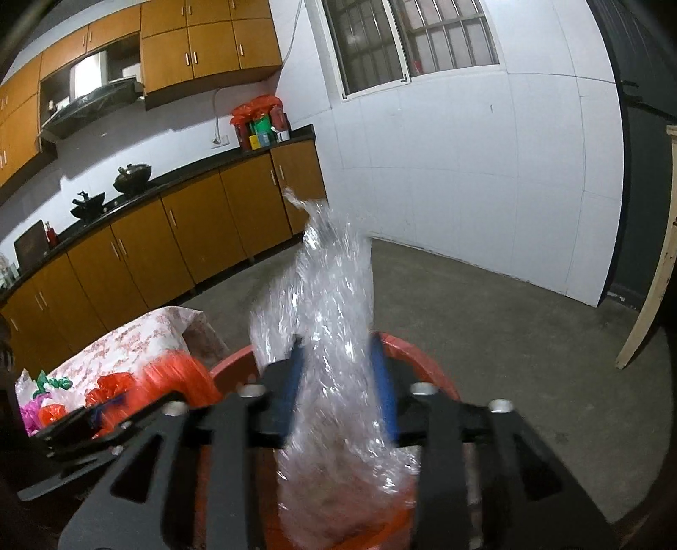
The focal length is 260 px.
How far off is the spot at [547, 352] from whoever took this picture? Report lengths in centimeters. Use a full sentence.
=> Seen from the camera, the spot at [547, 352] lies at a depth of 64.9 cm.
Guess how far the spot at [477, 288] is from the lens. Report lengths in centimeters. Use a full sentence.
=> Judging by eye, the spot at [477, 288] is 105.5 cm from the camera.
What's the depth of the spot at [325, 94] in this frame? Report lengths in centimeters. Use a full sentence.
=> The spot at [325, 94] has a depth from the camera of 143.5 cm.
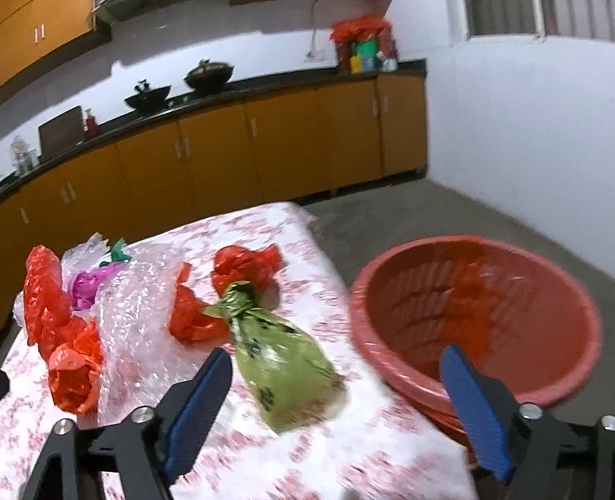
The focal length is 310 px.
How far off is the spot at [421, 258] from whoever took this picture? Report lengths in centimeters. Use a full sentence.
=> Seen from the camera, the spot at [421, 258] lies at a depth of 39.0 cm.
Guess how far the spot at [161, 192] is from the lens. Report lengths in centimeters. Use a full sentence.
=> Judging by eye, the spot at [161, 192] is 157.4 cm from the camera.
What's the depth of the spot at [154, 202] in this frame? Report lengths in centimeters. Use a full sentence.
=> The spot at [154, 202] has a depth from the camera of 158.1 cm.
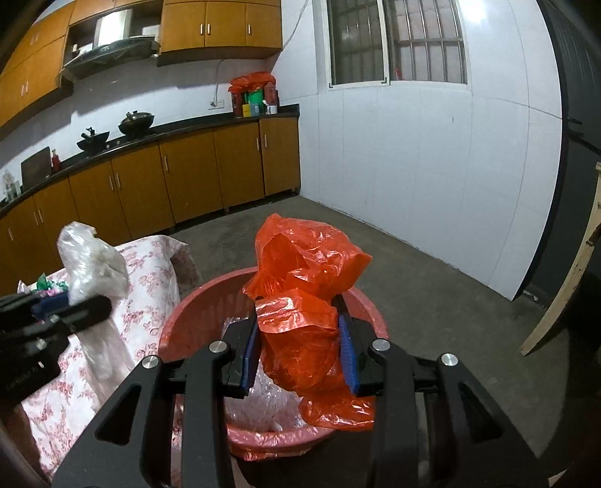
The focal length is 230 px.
How far off is the spot at [205, 132] from whoever took this picture? Report lengths in centimeters. Use a full sentence.
=> Seen from the camera, the spot at [205, 132] lies at a depth of 142.1 cm.
Guess how far the spot at [200, 283] is from the lens. Report lengths in centimeters. Use a full sentence.
=> Judging by eye, the spot at [200, 283] is 67.3 cm from the camera.
What's the depth of the spot at [111, 282] in this frame? Report lengths in centimeters. Use a full sentence.
=> The spot at [111, 282] has a depth from the camera of 11.2 cm.
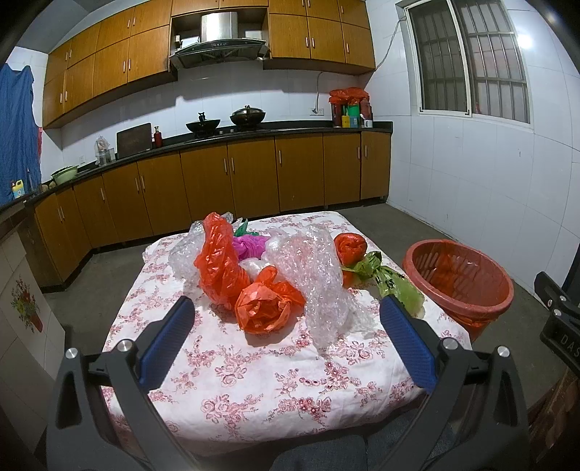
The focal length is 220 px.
How far off is the spot at [125, 105] from whoever took this picture? Report lengths in centimeters. Use a full sentence.
=> Seen from the camera, the spot at [125, 105] lies at a depth of 149.3 cm.
Guess how far the spot at [251, 210] is from the lens. Report lengths in centimeters. Use a full sentence.
=> Judging by eye, the spot at [251, 210] is 180.8 cm from the camera.
What's the depth of the spot at [239, 396] in this frame? Report lengths in centimeters. Use a full sentence.
=> The spot at [239, 396] has a depth from the camera of 19.7 cm.
